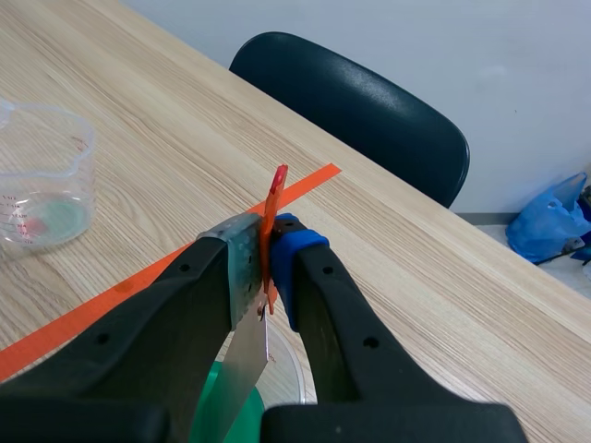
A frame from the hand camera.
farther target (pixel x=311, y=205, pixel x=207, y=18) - Pixel x=207, y=18
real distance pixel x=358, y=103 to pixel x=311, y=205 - 23.5 cm
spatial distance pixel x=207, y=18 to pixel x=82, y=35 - 32.1 cm
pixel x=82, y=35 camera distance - 57.3 cm
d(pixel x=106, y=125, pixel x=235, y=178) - 17.0 cm
